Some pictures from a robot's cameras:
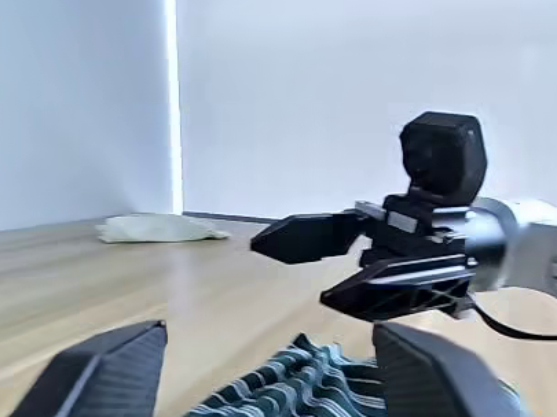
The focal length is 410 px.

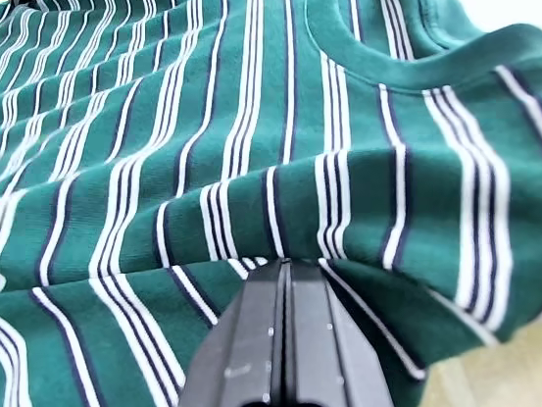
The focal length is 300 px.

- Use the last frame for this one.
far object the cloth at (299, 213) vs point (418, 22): point (418, 22)
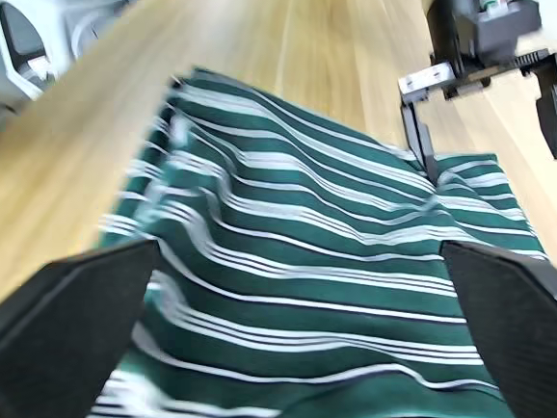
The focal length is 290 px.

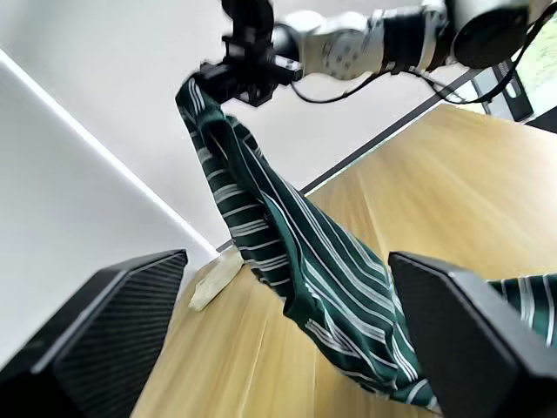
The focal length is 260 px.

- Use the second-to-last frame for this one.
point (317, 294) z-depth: 6.9 inches
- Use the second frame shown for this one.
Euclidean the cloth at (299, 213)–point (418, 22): 3.9 inches
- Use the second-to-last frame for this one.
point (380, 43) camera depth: 18.1 inches
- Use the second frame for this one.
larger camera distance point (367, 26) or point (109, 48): point (109, 48)
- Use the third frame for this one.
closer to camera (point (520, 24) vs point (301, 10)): point (520, 24)
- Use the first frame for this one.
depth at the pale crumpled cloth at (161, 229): 29.9 inches
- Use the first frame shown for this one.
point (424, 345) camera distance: 3.0 inches
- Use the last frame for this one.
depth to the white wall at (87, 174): 32.9 inches
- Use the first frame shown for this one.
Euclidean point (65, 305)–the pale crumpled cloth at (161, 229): 13.6 inches
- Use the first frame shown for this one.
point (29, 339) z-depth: 13.4 inches
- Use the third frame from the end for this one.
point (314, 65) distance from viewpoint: 5.3 inches
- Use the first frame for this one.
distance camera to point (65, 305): 16.5 inches
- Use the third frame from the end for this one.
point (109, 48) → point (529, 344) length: 10.0 inches
